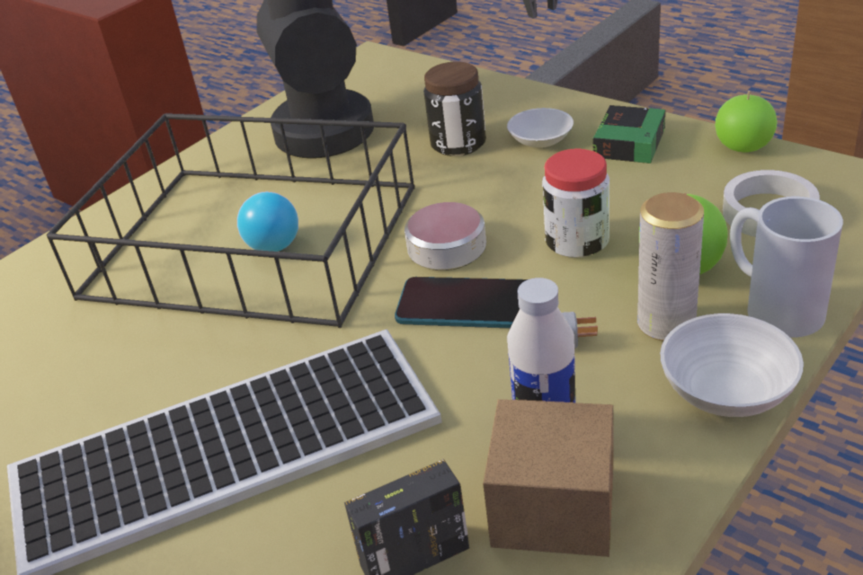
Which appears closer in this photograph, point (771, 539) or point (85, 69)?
point (771, 539)

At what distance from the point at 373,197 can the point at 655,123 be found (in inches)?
13.63

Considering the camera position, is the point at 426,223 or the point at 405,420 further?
the point at 426,223

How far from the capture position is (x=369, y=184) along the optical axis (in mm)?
1006

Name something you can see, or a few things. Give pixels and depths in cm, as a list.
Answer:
- can [445,235]: 100.9 cm
- mug [789,262]: 83.5 cm

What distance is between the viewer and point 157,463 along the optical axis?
828mm

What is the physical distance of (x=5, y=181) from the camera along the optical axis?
2.973 metres

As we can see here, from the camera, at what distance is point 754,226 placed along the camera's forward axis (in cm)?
100.0

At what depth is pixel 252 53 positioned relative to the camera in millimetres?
3523

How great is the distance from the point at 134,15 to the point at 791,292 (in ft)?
5.911

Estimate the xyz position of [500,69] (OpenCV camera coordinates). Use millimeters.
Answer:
(226, -716, 3197)

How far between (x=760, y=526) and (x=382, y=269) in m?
1.003

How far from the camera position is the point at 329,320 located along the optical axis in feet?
3.166

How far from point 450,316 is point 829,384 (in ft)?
4.139

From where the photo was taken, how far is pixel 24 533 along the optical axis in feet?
2.558

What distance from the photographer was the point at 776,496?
1735 mm

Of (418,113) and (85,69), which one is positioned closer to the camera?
(418,113)

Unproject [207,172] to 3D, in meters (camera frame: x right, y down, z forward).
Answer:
(-0.282, -0.144, 1.224)
